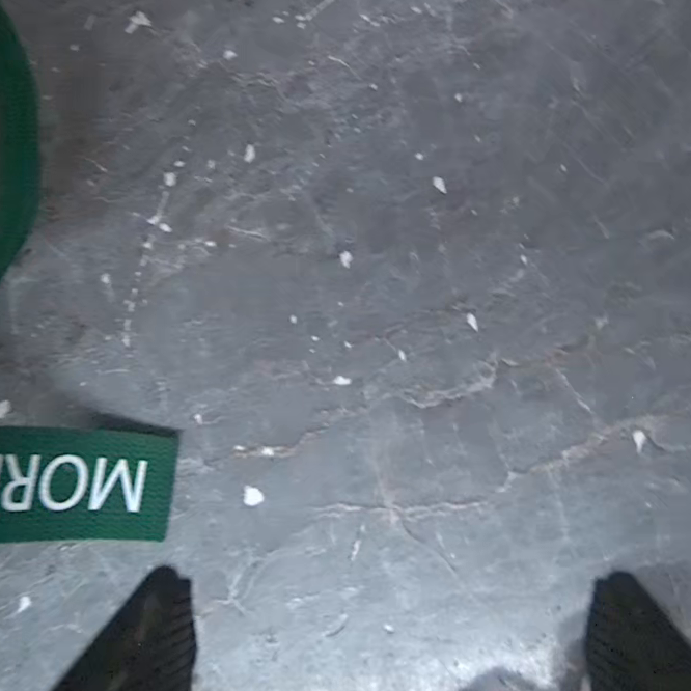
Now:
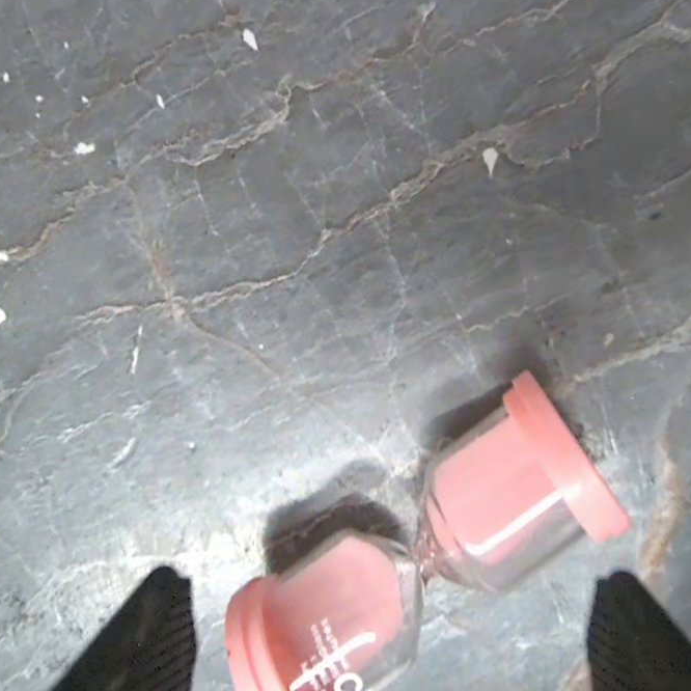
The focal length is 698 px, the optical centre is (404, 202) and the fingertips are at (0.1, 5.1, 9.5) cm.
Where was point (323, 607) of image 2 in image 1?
out of view
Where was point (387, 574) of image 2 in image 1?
out of view
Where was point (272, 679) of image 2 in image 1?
out of view
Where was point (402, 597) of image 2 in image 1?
out of view
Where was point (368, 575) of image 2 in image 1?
out of view
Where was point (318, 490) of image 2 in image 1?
[482, 684]
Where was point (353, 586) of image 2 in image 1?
out of view
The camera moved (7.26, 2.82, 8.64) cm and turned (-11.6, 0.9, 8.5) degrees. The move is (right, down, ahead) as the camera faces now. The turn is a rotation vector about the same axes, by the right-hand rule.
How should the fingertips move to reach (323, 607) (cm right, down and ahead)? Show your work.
Same point in image 1: out of view, so can't triangulate
Estimated depth ≈ 17.8 cm
Right of the camera ≈ -2.1 cm
Down from the camera ≈ 9.6 cm
Offset = (right, down, depth) - fingertips = (-2.1, 9.6, 17.8) - (0.1, 5.1, 9.5) = (-2.2, 4.5, 8.3) cm
Would the fingertips close on that exact spot? no
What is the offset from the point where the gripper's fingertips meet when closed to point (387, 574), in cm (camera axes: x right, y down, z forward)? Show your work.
Same point in image 1: out of view, so can't triangulate
Estimated depth ≈ 18.4 cm
Right of the camera ≈ -0.4 cm
Down from the camera ≈ 9.1 cm
Offset = (right, down, depth) - fingertips = (-0.4, 9.1, 18.4) - (0.1, 5.1, 9.5) = (-0.5, 4.0, 8.9) cm
Would the fingertips close on that exact spot? no
